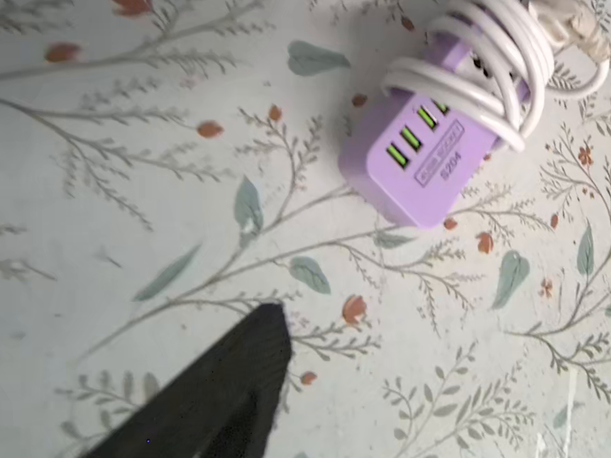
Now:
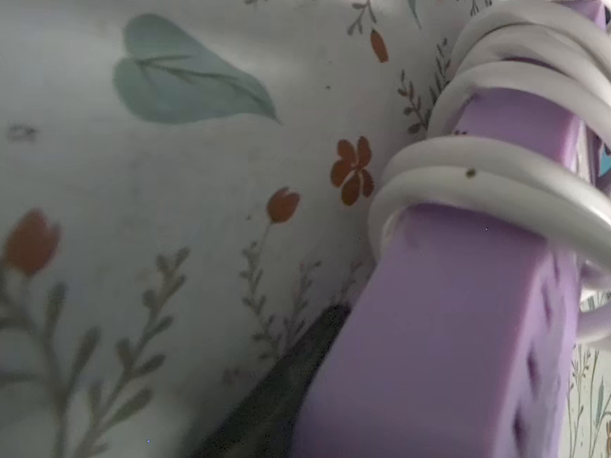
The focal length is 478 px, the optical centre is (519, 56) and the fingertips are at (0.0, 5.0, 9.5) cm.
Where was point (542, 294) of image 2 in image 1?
[413, 109]
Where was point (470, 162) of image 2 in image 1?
[394, 69]
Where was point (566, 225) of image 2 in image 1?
[423, 86]
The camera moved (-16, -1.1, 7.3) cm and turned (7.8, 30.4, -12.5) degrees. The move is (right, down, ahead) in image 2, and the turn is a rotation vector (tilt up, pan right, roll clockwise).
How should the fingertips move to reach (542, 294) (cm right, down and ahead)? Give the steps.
In image 1: (413, 109)
Lens distortion: small
Corrected for the turn = (413, 109) rotated by (-7.8, -30.4, 12.5) degrees = (45, 139)
Disparity in x = 45 - 542 = -497 px
Pixels from centre = 45 - 519 = -474 px
Depth = (focal length * move right - pixels from centre * move ahead) / disparity = (478 * (-16) - (-474) * 7.3) / (-497) = (-7648 - (-3460.2)) / (-497) = -4187.8 / (-497) = 8.4 cm
Right of the camera: about 0.4 cm
Down from the camera: about 3.9 cm
From the fingertips = (right, down, depth) - fingertips = (0.4, 3.9, 8.4) - (0.0, 5.0, 9.5) = (0.4, -1.1, -1.1) cm
Would the fingertips close on that exact spot? maybe
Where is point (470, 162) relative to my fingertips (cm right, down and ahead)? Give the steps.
In image 1: (394, 69)
Lens distortion: small
Corrected for the turn = (394, 69) rotated by (-7.8, -30.4, 12.5) degrees = (30, 80)
Disparity in x = 30 - 470 = -440 px
Pixels from centre = 30 - 519 = -489 px
Depth = (focal length * move right - pixels from centre * move ahead) / disparity = (478 * (-16) - (-489) * 7.3) / (-440) = (-7648 - (-3569.7)) / (-440) = -4078.3 / (-440) = 9.3 cm
Right of the camera: about -1.0 cm
Down from the camera: about 1.9 cm
From the fingertips = (right, down, depth) - fingertips = (-1.0, 1.9, 9.3) - (0.0, 5.0, 9.5) = (-1.0, -3.1, -0.2) cm
Would the fingertips close on that exact spot? no
